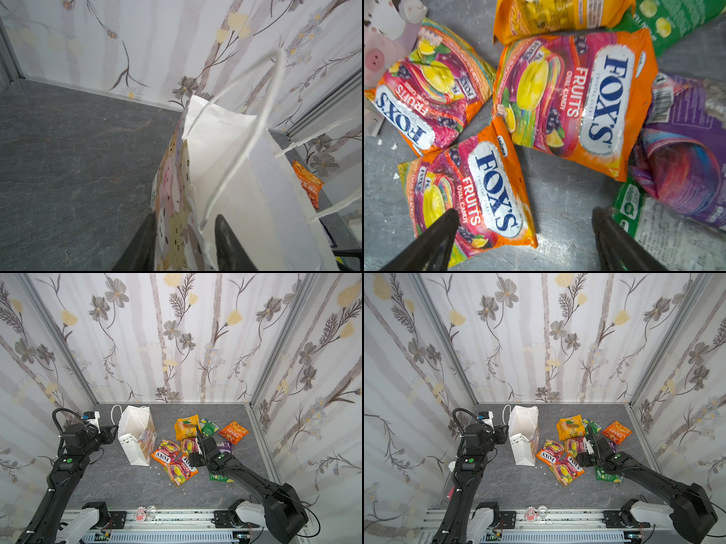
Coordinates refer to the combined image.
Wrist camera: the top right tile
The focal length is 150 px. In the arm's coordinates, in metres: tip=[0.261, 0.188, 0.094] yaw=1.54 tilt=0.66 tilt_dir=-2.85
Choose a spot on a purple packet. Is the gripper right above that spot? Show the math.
Purple packet: at (688, 152)
Where the gripper would land: (539, 187)
Offset right in the picture ≈ 0.126 m
Offset up in the picture ≈ 0.037 m
Picture right, in the arm's axes = (cos(yaw), sin(yaw)) = (cos(1.54), sin(1.54)) = (0.031, 1.000)
Picture up, in the arm's axes = (-sin(yaw), cos(yaw)) = (-1.000, 0.031)
Move = offset right · picture right + offset up · picture up = 0.126 · (0.031, 1.000) + 0.037 · (-1.000, 0.031) = (-0.033, 0.127) m
Target = tip + move = (0.261, 0.188) + (-0.033, 0.127) = (0.228, 0.315) m
Distance to move = √((-0.033)² + 0.127²) = 0.131 m
Lined up (within 0.02 m)? 0.131 ≥ 0.02, so no
